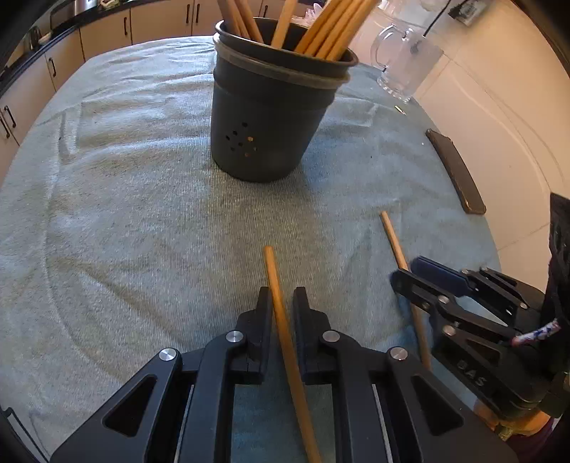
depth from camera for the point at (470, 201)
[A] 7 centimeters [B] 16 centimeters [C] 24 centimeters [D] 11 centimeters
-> C
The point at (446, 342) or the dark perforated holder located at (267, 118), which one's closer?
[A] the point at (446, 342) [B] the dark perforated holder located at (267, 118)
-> A
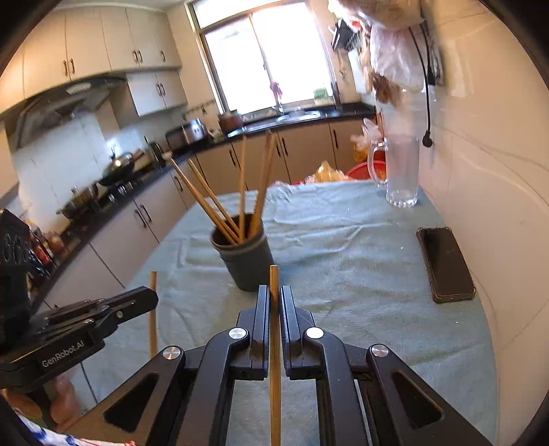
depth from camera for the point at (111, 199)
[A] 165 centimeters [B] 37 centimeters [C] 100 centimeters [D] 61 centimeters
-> C
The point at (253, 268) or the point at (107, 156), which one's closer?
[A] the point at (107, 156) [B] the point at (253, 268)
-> B
